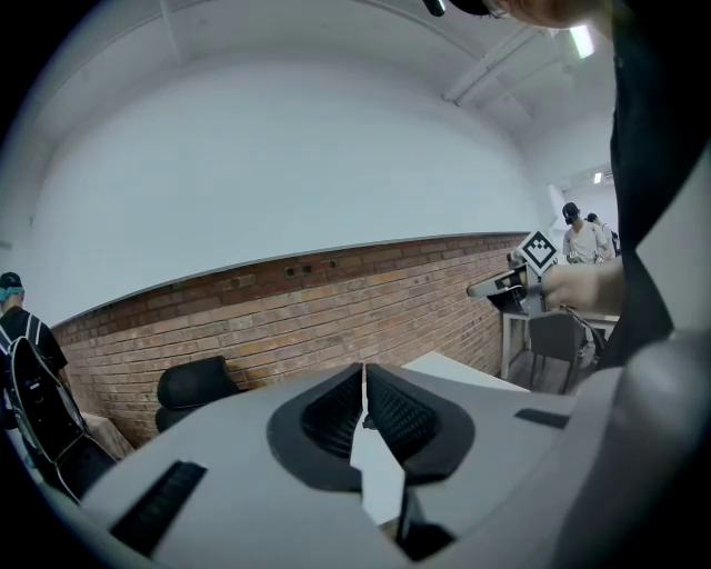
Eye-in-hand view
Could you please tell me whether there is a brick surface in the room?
Yes, the lower part of the wall is brick.
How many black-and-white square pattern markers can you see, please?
Just one.
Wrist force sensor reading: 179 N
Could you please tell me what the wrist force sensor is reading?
It reads 179 N.
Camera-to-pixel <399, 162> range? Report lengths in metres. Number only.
0.744
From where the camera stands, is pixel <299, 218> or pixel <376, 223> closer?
pixel <299, 218>
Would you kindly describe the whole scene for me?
This is a wide fisheye view of an indoor room with a white upper wall and brickwork below it. Gripper jaws with dark textured pads fill the lower foreground, and someone close by on the right is holding a device with a black-and-white square marker. Other people wearing caps can be seen further back, on both the left and the right.
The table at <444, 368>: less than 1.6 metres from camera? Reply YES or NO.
YES
